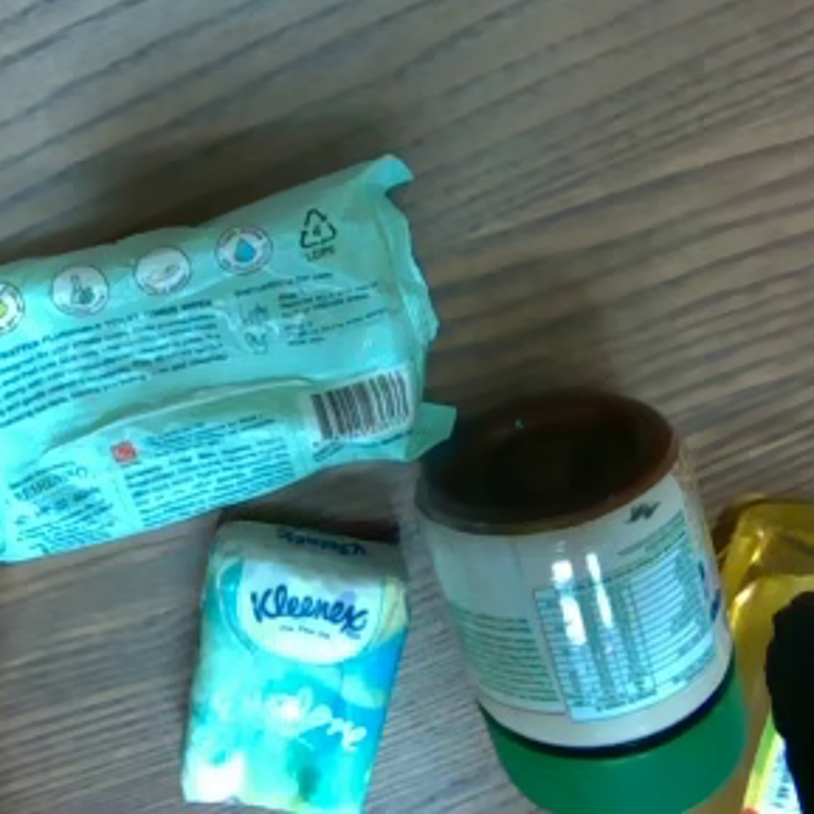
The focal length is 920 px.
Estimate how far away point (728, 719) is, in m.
0.214
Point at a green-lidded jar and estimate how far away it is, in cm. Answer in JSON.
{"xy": [559, 494], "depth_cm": 20.4}
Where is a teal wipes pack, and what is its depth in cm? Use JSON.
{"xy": [302, 606], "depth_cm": 23.1}
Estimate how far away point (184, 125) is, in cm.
22.6
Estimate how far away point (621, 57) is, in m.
0.232
